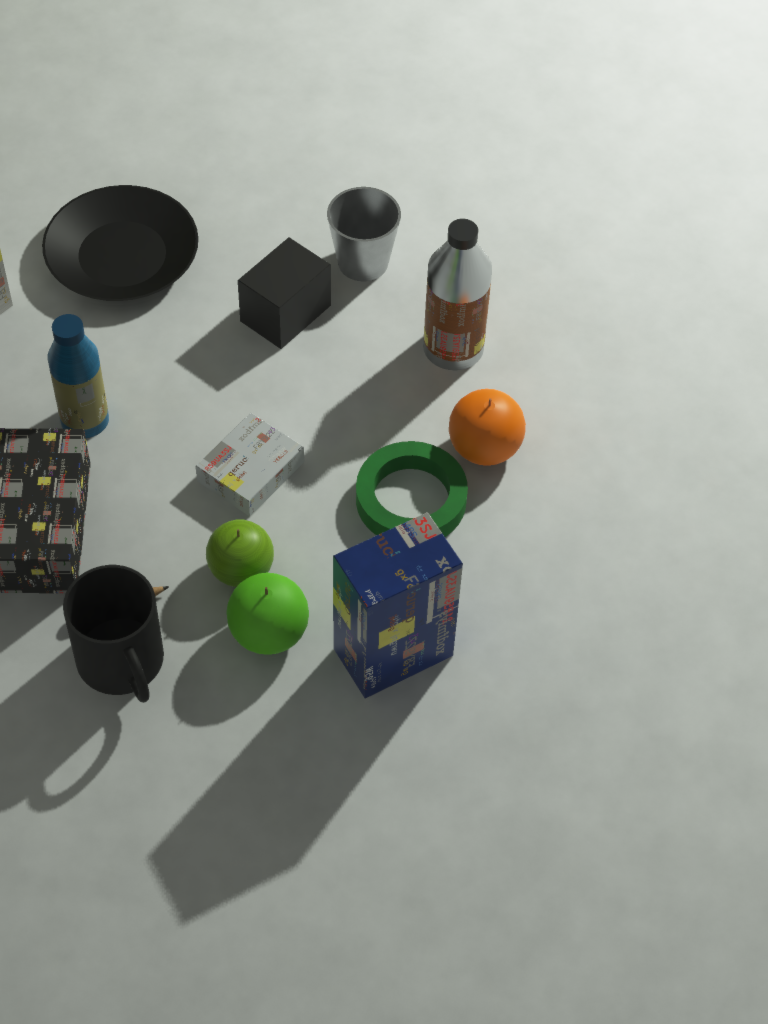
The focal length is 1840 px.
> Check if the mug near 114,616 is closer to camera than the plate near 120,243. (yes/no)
Yes
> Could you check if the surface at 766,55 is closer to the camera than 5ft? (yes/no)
No
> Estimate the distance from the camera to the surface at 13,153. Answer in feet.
Along the camera's viewing axis, the surface at 13,153 is 6.9ft out.
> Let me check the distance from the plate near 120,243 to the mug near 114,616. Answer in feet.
The actual distance between the plate near 120,243 and the mug near 114,616 is close to 1.6ft.
